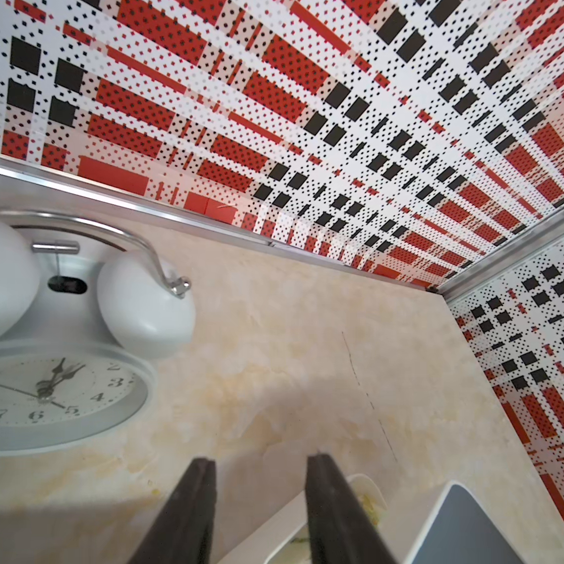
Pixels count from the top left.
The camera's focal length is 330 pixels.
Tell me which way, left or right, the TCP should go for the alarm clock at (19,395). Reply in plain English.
Measured against the claw, the alarm clock at (19,395) lies left.

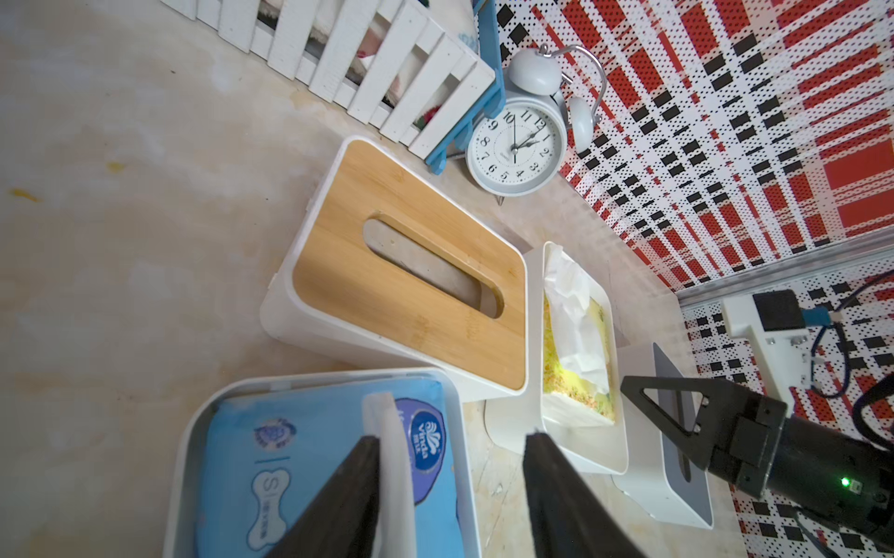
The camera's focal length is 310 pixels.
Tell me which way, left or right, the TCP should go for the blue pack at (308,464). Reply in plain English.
Measured against the claw, the blue pack at (308,464) lies left.

